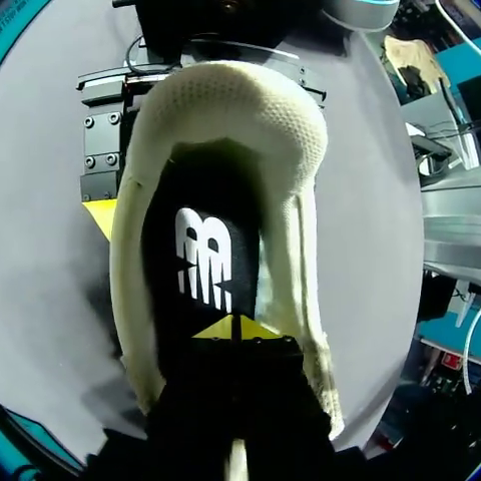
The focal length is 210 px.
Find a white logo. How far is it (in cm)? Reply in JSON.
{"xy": [212, 263], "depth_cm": 10.9}
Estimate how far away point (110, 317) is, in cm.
12.8
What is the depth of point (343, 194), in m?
0.187
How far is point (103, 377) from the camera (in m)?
0.124
